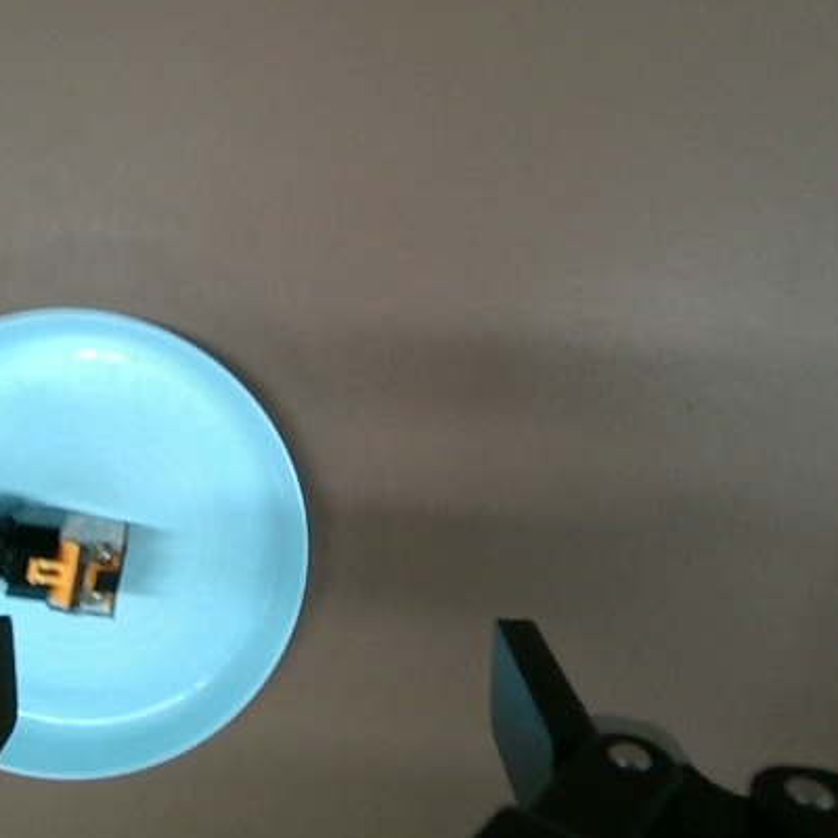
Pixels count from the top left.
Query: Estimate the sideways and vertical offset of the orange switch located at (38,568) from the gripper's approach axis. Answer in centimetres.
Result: Left by 8.8 cm / down by 2.7 cm.
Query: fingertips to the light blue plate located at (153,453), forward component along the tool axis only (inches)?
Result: About 6.5 in.
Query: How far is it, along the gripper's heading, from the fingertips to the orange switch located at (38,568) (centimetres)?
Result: About 13.2 cm.
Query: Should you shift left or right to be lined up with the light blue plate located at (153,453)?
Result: Left.
